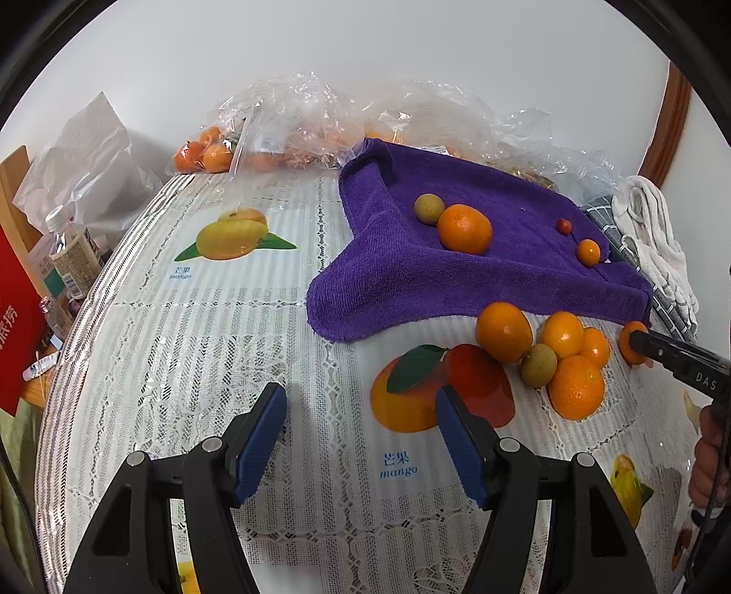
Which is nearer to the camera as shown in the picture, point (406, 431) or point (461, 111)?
point (406, 431)

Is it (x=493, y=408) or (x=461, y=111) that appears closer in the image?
(x=493, y=408)

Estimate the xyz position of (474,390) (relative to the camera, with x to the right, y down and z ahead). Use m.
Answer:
(0.060, 0.039, 0.137)

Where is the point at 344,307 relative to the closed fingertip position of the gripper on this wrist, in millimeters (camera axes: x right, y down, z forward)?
(-8, -39, 12)

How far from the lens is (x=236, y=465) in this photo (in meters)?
0.065

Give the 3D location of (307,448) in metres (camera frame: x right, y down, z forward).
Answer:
(-0.022, 0.056, 0.108)

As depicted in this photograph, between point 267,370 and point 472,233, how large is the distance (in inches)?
6.23

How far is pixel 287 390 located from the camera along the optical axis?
4.86 inches

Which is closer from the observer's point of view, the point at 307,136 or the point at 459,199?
the point at 307,136

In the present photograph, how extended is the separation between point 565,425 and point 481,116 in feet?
1.277

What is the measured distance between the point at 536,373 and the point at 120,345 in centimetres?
23.8

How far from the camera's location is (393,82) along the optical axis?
0.286 meters

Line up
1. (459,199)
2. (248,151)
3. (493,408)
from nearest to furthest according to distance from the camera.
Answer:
1. (493,408)
2. (248,151)
3. (459,199)

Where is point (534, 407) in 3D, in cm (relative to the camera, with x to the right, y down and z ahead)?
(10.0, 5.3, 13.5)

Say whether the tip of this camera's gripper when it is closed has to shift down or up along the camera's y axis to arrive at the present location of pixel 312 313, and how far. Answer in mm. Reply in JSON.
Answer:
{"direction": "up", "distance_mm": 36}

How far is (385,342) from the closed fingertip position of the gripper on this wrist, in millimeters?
30

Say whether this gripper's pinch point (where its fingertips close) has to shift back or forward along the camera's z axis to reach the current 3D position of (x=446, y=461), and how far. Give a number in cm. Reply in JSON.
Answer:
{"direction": "back", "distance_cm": 1.9}

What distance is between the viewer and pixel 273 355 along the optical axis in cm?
13.4

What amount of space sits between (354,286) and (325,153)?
0.189 meters

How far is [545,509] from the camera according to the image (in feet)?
0.312

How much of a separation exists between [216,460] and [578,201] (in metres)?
0.614

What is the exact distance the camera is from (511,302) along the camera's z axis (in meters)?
0.168

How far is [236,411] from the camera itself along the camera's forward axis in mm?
112

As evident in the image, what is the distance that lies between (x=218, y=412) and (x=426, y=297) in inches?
4.82

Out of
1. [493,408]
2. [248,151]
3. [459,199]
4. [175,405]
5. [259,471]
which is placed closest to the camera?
[259,471]

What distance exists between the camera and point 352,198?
20.9 cm

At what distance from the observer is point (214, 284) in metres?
0.156
